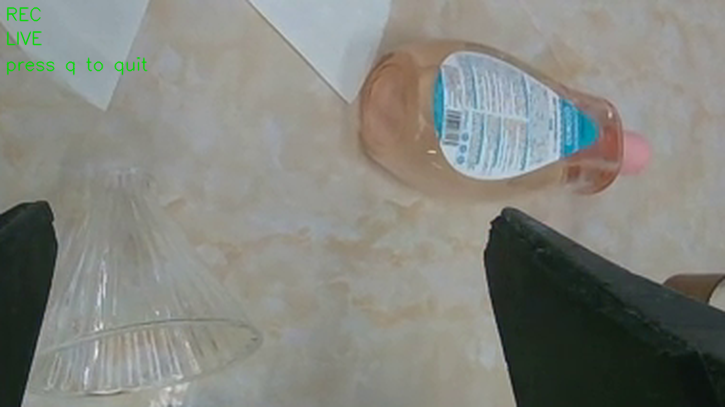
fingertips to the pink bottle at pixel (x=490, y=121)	277mm
